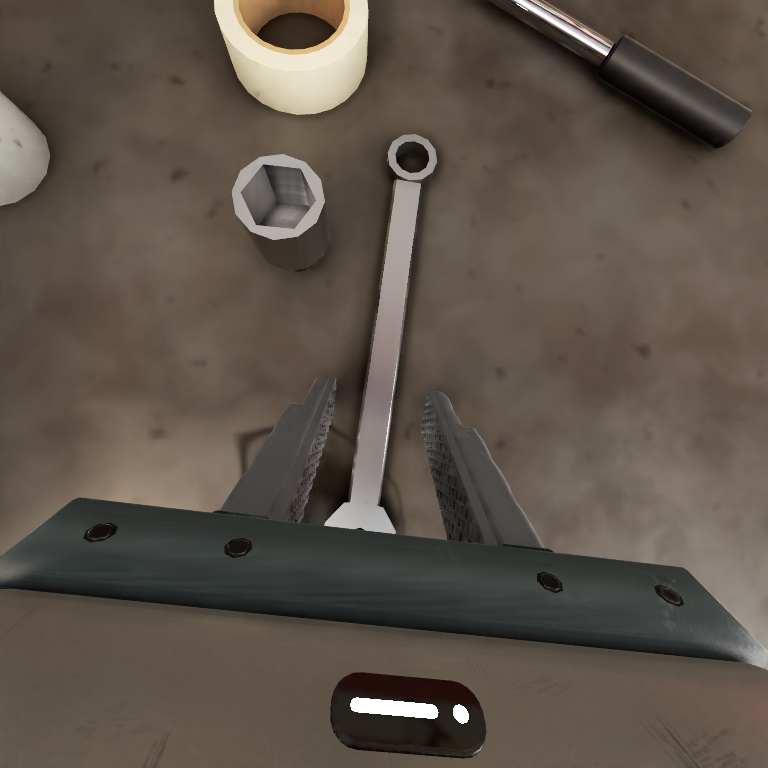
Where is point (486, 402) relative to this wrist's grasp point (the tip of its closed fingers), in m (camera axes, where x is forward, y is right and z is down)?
(0.023, 0.067, 0.000)

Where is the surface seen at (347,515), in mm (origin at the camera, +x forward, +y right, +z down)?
(210, -21, 75)

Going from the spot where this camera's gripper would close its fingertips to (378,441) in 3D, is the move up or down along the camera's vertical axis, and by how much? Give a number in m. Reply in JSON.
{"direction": "down", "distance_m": 0.023}

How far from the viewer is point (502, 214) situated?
0.25 metres

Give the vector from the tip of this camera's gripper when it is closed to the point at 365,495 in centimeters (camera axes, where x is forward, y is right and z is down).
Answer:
(0.5, -0.8, 5.3)

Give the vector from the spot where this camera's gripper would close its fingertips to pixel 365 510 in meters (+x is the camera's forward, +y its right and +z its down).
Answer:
(0.003, -0.008, 0.061)

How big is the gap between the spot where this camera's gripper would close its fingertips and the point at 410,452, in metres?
0.04

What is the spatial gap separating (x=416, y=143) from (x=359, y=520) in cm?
23.7

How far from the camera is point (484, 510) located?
107 millimetres

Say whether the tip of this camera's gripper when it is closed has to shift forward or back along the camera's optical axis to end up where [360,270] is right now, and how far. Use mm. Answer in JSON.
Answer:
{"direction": "forward", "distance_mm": 27}

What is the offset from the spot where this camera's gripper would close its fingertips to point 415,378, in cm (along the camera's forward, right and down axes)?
(2.2, 2.2, -1.5)

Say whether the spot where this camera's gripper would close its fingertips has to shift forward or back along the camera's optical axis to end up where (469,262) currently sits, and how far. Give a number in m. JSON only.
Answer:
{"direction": "forward", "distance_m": 0.033}

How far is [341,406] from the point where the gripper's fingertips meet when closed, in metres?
0.03

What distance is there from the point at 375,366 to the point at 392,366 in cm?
1.0

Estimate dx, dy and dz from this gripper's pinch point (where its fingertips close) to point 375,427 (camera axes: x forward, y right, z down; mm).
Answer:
(9, -2, 14)

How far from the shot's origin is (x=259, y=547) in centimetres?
6.8

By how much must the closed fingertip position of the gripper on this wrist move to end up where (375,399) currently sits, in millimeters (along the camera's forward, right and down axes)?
(11, -2, -2)

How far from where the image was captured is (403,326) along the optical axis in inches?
8.89

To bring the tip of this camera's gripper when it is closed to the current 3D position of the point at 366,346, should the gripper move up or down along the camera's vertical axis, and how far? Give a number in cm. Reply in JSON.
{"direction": "up", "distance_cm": 3.4}
